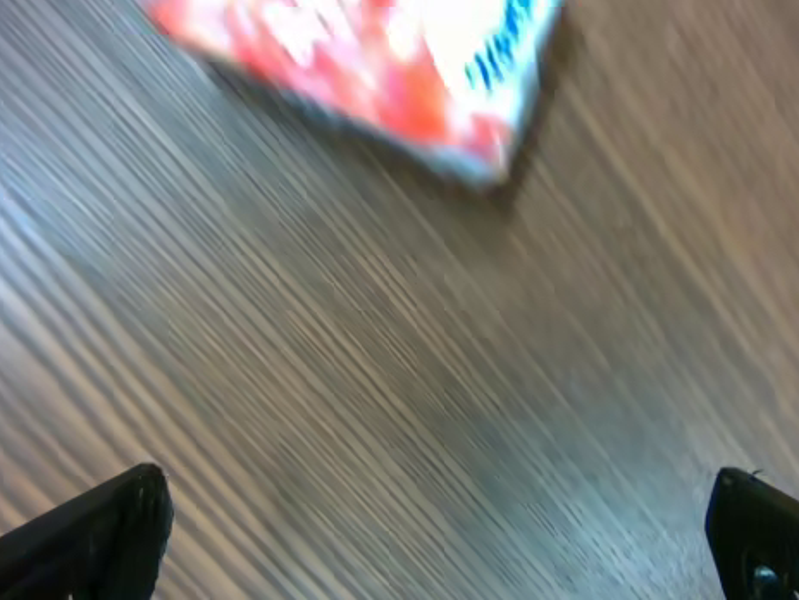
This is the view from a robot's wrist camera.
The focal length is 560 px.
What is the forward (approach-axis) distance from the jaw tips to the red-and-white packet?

The gripper's remaining advance to be level with the red-and-white packet is 0.038 m.

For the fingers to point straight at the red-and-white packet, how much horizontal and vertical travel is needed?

Aligning the claw with the red-and-white packet in the tool frame takes 0.006 m to the left and 0.068 m up.

